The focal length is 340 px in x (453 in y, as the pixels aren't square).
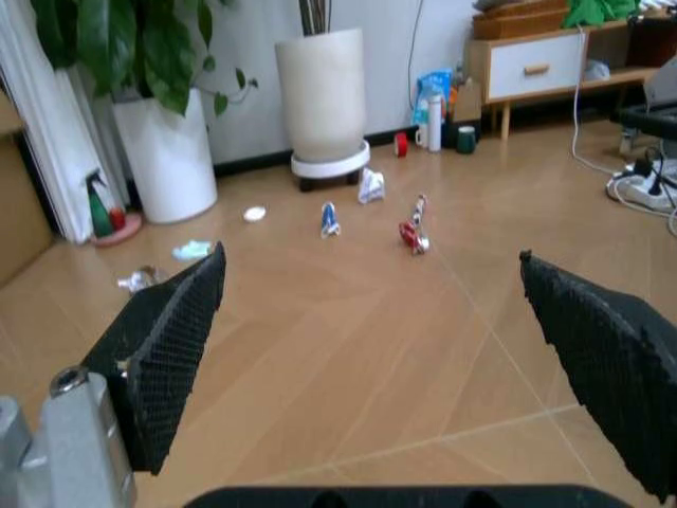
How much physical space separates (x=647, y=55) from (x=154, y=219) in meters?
2.72

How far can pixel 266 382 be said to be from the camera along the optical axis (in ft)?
2.54

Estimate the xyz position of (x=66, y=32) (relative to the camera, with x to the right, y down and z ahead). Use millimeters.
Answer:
(-1051, -654, 1315)

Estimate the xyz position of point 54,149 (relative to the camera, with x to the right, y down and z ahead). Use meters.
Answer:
(-1.189, -0.337, 1.425)

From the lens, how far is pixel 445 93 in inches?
74.85

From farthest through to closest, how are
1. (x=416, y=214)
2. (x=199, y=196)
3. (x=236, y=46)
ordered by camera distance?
(x=236, y=46) > (x=199, y=196) > (x=416, y=214)

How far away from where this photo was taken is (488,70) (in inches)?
68.37

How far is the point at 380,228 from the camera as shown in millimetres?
1281

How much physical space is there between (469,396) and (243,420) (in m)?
0.46

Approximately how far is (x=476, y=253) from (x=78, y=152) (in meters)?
1.66

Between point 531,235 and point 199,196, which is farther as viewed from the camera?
point 199,196

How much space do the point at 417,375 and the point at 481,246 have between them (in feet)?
1.68

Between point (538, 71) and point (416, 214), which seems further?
point (538, 71)

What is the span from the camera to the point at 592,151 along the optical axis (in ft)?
5.17

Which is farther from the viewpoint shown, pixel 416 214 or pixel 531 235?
pixel 416 214

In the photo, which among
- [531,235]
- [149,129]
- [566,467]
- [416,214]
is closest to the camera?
[566,467]

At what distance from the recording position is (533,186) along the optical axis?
1.37 metres

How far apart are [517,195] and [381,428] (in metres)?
1.03

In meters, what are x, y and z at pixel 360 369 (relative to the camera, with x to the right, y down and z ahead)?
(0.057, 0.193, 0.769)

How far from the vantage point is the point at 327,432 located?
2.163 ft

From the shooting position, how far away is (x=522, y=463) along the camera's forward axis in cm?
57.0

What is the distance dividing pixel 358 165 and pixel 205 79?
982 millimetres

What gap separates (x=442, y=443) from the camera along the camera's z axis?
0.61 meters
